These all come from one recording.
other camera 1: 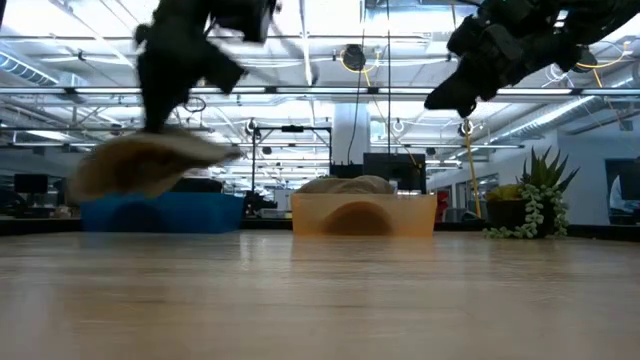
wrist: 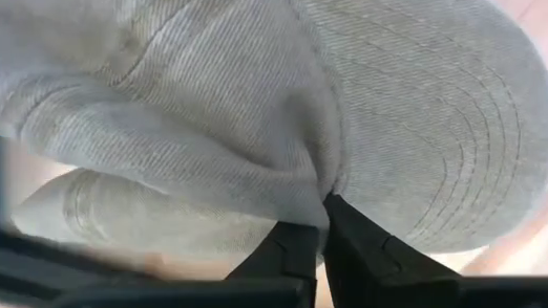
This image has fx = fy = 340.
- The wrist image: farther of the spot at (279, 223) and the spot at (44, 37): the spot at (44, 37)
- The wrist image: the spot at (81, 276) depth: 11.7 inches
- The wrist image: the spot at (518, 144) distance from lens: 4.8 inches
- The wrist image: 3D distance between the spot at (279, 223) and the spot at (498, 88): 3.6 inches
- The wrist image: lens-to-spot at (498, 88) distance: 4.5 inches
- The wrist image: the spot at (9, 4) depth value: 4.3 inches
